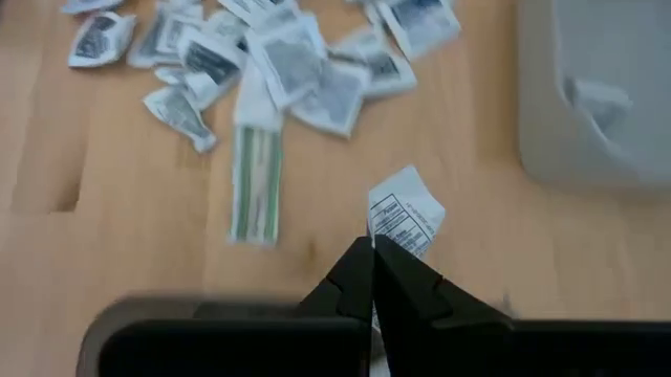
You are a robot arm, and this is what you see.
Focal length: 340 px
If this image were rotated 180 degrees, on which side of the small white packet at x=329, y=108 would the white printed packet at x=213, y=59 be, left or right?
right
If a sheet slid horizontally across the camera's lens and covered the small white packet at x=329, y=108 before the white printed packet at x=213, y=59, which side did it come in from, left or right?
right
